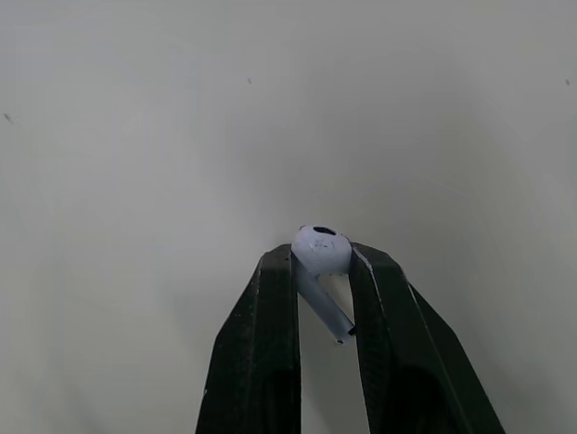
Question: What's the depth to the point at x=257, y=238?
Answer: ~10.5 centimetres

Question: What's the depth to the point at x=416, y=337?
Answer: ~6.3 centimetres

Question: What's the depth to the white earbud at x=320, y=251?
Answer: ~9.0 centimetres

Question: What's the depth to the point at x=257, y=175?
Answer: ~10.5 centimetres

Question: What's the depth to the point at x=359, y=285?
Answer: ~8.2 centimetres

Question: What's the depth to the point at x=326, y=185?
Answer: ~10.4 centimetres

